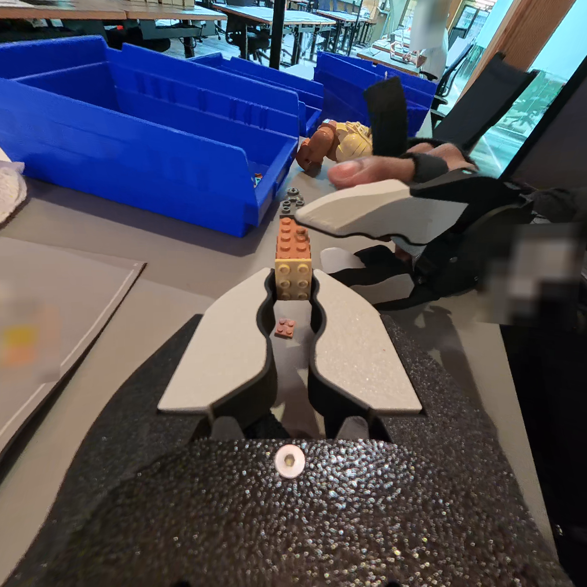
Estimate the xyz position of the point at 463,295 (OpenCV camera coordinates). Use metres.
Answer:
(0.202, 0.003, 0.292)

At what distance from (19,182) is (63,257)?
0.114 m

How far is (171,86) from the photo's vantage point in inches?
13.91

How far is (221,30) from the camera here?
419.0 cm

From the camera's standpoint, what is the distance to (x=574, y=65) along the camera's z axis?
2.938 meters

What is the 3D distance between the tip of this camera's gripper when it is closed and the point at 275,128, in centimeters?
32.2

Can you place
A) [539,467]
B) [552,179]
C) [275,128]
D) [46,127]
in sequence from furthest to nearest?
1. [552,179]
2. [275,128]
3. [46,127]
4. [539,467]

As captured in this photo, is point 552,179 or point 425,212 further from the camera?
point 552,179

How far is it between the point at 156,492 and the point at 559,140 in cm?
94.9

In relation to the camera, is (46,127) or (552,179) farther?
(552,179)

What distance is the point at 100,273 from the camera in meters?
0.221

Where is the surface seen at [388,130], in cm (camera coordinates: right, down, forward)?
(7.4, -12.7, 19.2)

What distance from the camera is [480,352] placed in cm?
24.3

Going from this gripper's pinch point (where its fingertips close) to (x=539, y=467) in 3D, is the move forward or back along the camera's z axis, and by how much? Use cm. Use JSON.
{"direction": "forward", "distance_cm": 5.0}

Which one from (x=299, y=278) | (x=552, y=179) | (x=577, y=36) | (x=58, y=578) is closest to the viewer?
(x=58, y=578)

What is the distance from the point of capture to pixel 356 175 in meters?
0.143

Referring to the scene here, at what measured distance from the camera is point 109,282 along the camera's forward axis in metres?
0.217

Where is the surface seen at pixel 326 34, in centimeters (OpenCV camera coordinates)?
(62.7, -485.0, 461.0)

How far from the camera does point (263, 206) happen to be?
0.263 meters

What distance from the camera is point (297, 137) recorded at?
14.41 inches

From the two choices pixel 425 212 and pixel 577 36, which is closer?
pixel 425 212

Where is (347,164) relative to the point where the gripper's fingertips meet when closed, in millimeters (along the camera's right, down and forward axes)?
(33, -66, 5)

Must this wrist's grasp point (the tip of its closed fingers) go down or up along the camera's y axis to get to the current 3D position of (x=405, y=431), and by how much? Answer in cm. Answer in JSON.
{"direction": "down", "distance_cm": 4.4}

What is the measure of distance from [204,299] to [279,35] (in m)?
1.438

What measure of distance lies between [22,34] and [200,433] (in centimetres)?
208.0

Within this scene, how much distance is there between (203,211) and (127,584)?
0.273 m

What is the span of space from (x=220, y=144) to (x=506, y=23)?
5.241 feet
